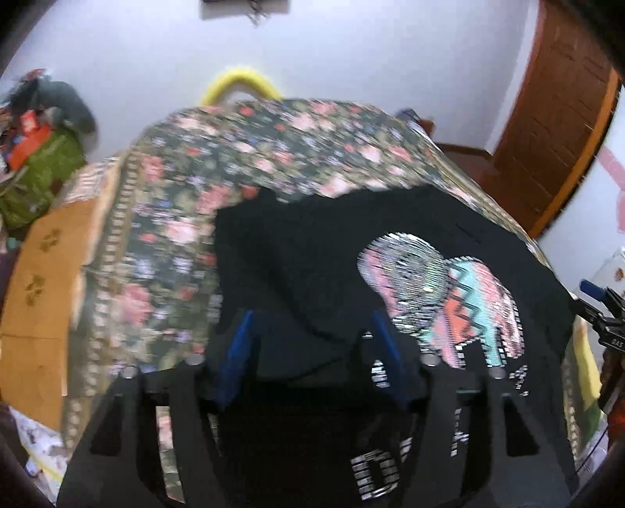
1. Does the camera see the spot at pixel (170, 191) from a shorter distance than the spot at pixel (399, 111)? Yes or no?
yes
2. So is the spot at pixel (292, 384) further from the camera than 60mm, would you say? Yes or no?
yes
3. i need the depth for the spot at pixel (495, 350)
152mm
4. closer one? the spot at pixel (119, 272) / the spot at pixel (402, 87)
the spot at pixel (119, 272)
